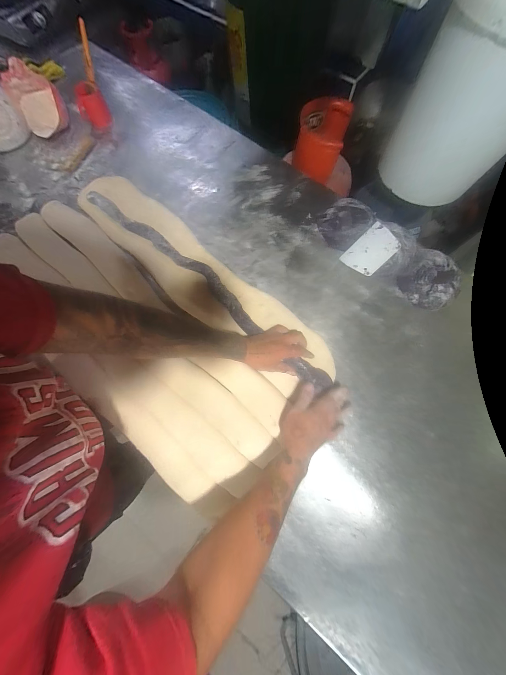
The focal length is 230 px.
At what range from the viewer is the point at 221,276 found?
597 mm

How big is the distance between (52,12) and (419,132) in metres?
2.14

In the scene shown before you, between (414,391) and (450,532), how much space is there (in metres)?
0.28

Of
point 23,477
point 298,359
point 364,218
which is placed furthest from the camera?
point 364,218

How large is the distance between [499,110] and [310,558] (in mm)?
963

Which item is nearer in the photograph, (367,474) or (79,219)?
(367,474)

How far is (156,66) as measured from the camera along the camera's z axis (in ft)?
4.76

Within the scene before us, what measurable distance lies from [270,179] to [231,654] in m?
1.95

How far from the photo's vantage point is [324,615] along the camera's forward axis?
437 millimetres

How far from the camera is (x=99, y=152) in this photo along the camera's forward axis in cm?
72.7

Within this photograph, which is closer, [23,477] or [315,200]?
[23,477]

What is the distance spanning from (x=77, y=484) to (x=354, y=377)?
53.4 cm

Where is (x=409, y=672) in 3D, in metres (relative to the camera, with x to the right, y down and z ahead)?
(0.285, 0.611, 0.417)

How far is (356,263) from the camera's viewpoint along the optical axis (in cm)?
60.5

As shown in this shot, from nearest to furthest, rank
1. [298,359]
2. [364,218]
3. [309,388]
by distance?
[309,388] < [298,359] < [364,218]

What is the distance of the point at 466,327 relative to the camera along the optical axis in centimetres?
59.1

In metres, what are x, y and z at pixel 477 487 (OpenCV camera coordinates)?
(0.473, 0.316, 0.481)

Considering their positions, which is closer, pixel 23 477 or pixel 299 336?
pixel 23 477

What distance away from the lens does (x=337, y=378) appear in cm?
54.4

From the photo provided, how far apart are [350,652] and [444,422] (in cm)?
47.6

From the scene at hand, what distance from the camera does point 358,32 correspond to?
91.9 cm

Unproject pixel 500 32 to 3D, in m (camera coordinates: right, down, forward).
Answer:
(0.401, -0.494, 0.370)

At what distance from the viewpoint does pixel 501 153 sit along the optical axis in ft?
1.67
